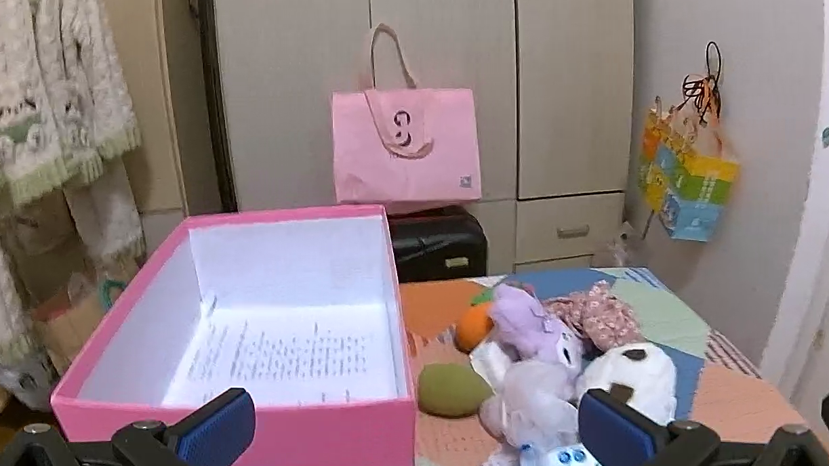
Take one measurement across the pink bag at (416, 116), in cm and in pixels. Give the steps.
True span: about 31.2 cm
Endpoints: (332, 121), (474, 113)
Apparent span = sqrt((474 - 332)^2 + (121 - 113)^2) = 142 px
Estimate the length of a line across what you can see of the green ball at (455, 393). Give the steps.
True span: about 4.0 cm
Endpoints: (455, 364), (455, 417)
Apparent span = 417 - 364 = 53 px
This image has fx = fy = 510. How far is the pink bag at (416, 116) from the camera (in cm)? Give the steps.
Depth = focal length * true span / apparent span = 510 * 31.2 / 142 = 112.1 cm
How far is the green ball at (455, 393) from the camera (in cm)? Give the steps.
Depth = focal length * true span / apparent span = 510 * 4.0 / 53 = 38.5 cm
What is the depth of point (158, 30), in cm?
104.1
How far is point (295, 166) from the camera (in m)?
1.158
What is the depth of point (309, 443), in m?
0.241
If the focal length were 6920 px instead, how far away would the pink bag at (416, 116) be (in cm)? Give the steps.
Depth = focal length * true span / apparent span = 6920 * 31.2 / 142 = 1520.5 cm
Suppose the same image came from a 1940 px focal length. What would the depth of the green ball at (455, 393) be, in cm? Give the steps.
Depth = focal length * true span / apparent span = 1940 * 4.0 / 53 = 146.4 cm
